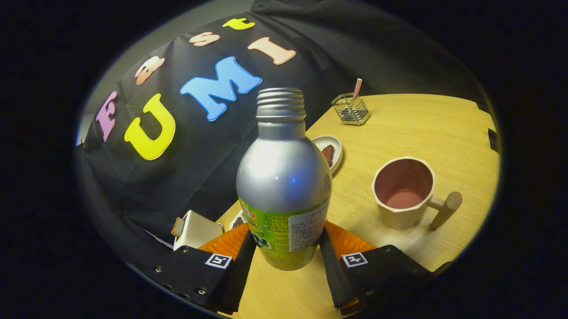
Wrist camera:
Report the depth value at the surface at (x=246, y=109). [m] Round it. About 0.58 metres
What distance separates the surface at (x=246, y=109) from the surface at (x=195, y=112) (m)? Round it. About 0.24 metres
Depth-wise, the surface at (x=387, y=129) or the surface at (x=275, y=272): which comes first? The surface at (x=275, y=272)
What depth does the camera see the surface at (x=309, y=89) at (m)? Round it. About 0.67 metres
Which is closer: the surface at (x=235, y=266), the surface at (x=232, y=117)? The surface at (x=235, y=266)
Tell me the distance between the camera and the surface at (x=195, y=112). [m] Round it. About 0.50 metres
